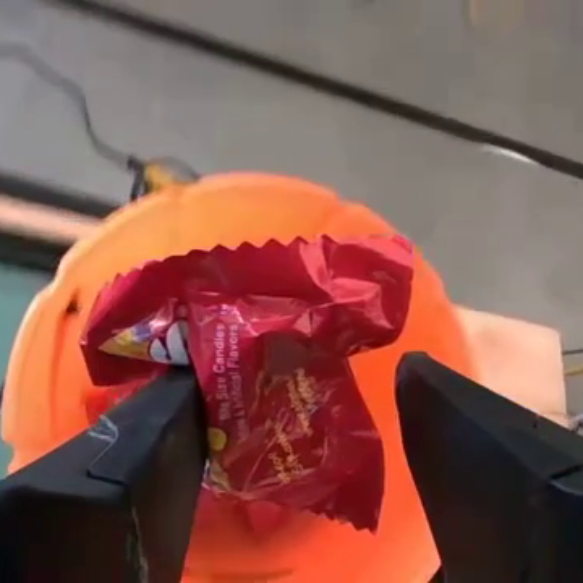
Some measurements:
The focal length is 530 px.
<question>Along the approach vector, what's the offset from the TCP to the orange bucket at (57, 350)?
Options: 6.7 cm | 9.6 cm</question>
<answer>6.7 cm</answer>
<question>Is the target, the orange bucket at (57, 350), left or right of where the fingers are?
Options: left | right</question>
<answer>left</answer>
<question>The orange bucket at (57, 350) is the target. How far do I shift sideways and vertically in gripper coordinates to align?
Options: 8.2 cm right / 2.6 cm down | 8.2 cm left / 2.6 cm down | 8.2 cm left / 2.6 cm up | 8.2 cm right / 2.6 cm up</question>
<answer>8.2 cm left / 2.6 cm down</answer>
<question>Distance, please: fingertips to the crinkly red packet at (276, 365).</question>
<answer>1.9 cm</answer>
